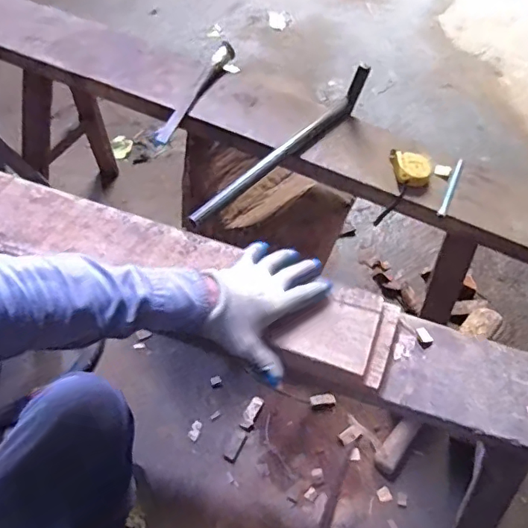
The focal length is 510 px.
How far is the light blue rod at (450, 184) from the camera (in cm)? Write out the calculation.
Edge pixels: (460, 159), (441, 216)
Physical size ≈ 9.7 cm
Size in the image = √((460 - 441)² + (216 - 159)²) = 60 px
Depth = focal length × physical size / size in the image = 510 × 9.7 / 60 = 82.5 cm
